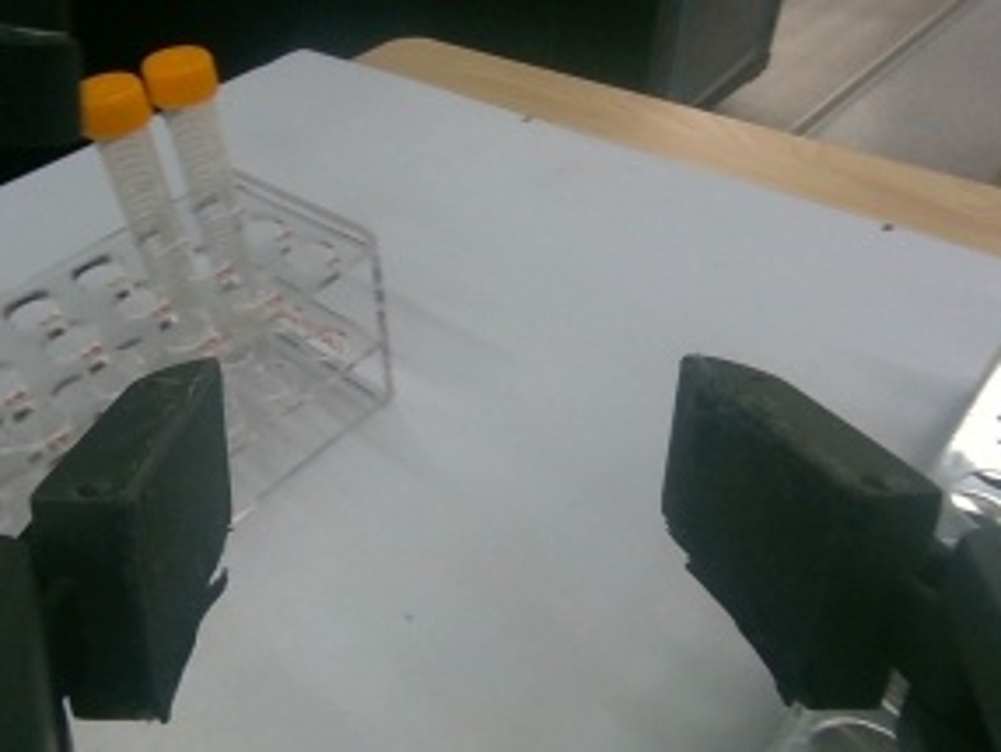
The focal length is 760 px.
More than 3.3 cm wide: is that true of the orange cap at pixel (x=180, y=78)? Nope
How far away does the orange cap at pixel (x=180, y=78) sit from the point where this was shot? Tell me briefly. The orange cap at pixel (x=180, y=78) sits 22.4 cm from the camera.
